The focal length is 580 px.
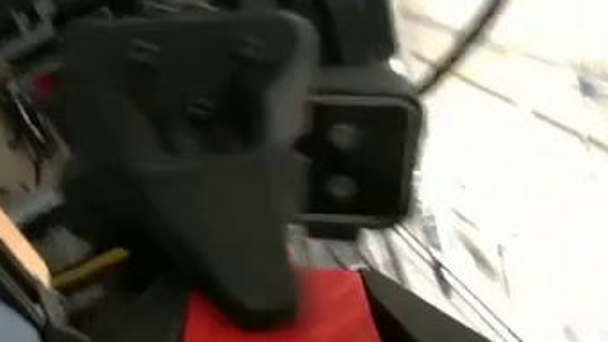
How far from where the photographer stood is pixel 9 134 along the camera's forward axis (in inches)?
131.29

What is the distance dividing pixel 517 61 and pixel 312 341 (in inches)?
143.65

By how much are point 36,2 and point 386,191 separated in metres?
0.412

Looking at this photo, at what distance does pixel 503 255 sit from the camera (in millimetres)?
4141

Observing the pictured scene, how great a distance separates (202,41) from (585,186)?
141.67 inches

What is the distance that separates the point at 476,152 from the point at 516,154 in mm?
339

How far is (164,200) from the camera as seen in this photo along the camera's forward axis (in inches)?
3.59

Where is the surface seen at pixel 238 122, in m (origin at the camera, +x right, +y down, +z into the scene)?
(-0.013, -0.009, 0.110)

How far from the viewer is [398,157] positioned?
0.194 m

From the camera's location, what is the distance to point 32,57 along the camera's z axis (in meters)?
3.426

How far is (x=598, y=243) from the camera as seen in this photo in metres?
3.436

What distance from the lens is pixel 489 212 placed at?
4.143 meters

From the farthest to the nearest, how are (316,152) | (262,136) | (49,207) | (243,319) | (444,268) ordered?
(444,268)
(49,207)
(316,152)
(262,136)
(243,319)

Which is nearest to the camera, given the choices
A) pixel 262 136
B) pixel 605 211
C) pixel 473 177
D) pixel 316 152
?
pixel 262 136

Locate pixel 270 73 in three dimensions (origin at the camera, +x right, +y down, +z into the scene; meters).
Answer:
(-0.008, -0.020, 0.122)

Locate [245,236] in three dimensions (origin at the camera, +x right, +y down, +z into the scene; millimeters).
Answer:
(-9, 10, 88)

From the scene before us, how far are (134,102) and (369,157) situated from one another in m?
0.101

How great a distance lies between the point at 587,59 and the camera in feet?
10.095

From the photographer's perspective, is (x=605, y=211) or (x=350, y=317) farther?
(x=605, y=211)

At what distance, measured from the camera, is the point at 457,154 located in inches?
166.11

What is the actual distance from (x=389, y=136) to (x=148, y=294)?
0.119 metres

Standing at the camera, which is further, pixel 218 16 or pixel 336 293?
pixel 218 16
